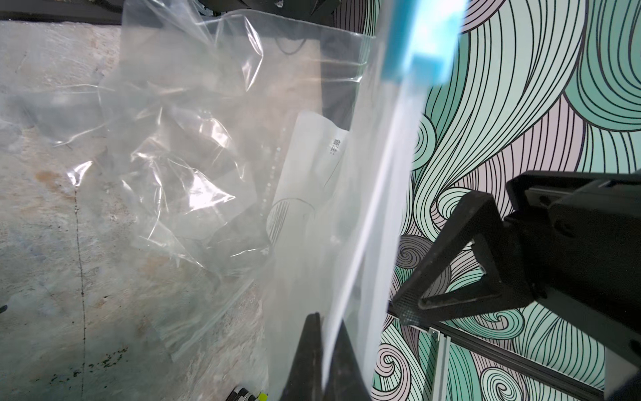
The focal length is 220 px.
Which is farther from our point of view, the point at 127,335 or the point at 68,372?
the point at 127,335

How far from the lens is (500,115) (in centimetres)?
41.7

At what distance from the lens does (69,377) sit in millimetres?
222

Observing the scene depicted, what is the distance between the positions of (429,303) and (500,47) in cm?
44.6

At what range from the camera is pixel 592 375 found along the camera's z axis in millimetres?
544

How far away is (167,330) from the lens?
1.002 feet

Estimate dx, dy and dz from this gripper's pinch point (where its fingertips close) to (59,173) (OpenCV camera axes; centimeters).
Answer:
(-22.5, -7.0, 9.3)

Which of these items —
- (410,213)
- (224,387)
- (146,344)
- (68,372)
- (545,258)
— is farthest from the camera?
(410,213)

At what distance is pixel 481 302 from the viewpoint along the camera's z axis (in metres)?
0.132

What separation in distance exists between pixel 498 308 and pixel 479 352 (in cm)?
71.5

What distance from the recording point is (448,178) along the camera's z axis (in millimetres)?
508

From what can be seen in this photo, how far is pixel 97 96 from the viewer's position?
19.9 centimetres

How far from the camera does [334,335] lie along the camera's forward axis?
7.9 centimetres

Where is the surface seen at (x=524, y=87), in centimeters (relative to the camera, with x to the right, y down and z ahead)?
(33.9, -17.9, 38.5)

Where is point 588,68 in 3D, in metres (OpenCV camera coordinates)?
(0.397, -0.185, 0.340)

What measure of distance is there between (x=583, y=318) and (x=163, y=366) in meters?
0.434

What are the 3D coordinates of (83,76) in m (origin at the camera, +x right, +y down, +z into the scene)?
(-0.205, -0.095, 0.189)

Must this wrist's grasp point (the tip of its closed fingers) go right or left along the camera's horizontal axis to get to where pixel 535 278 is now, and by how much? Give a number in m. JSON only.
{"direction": "right", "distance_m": 0.117}

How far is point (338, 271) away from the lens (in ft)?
0.271

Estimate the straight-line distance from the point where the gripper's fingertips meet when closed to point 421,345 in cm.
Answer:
75.5

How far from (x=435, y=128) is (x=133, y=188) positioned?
51.2 cm

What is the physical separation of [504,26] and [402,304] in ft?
1.520

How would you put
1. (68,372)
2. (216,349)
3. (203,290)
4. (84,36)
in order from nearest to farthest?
(84,36)
(68,372)
(203,290)
(216,349)

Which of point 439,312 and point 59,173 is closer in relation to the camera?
point 439,312

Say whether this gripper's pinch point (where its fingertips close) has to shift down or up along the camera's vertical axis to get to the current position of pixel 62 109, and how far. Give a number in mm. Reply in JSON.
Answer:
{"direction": "up", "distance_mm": 118}

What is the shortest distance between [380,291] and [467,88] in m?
0.472
